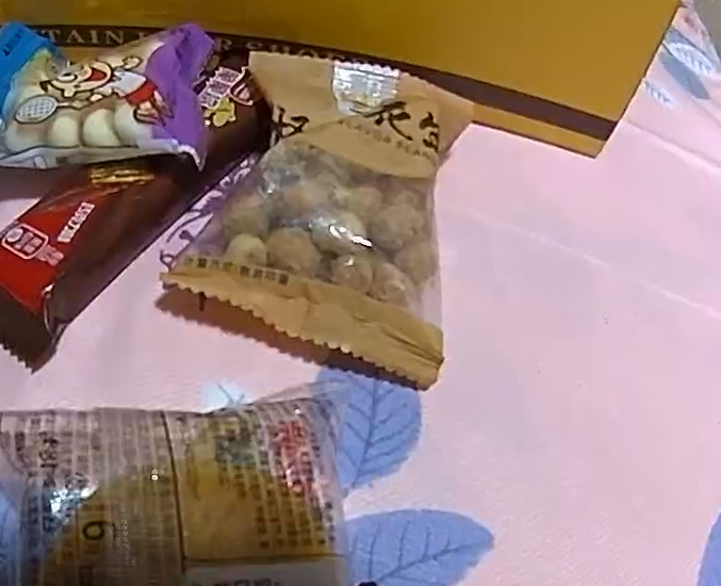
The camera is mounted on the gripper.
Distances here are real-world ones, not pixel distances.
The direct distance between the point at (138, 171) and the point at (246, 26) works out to 2.8 inches.
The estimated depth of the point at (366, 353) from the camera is 5.9 inches.
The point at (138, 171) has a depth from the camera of 6.3 inches.
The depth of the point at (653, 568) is 5.5 inches.
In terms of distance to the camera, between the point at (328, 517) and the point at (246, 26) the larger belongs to the point at (246, 26).
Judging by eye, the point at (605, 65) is 8.0 inches from the camera.
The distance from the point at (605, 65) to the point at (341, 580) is 7.2 inches.
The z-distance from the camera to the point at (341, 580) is 4.0 inches.
